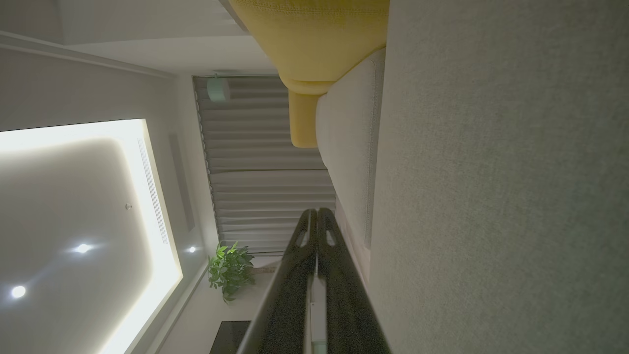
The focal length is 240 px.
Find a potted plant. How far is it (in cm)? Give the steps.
Pixel: (230, 263)
Edges: (216, 250), (243, 285)
Size in the image = sqrt((243 - 216)^2 + (285 - 250)^2) = 44 px
Actual size: about 67.3 cm
Depth = focal length * actual size / size in the image = 240 * 67.3 / 44 = 367.1 cm
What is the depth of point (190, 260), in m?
3.82
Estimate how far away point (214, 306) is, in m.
3.30
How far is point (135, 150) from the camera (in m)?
2.69
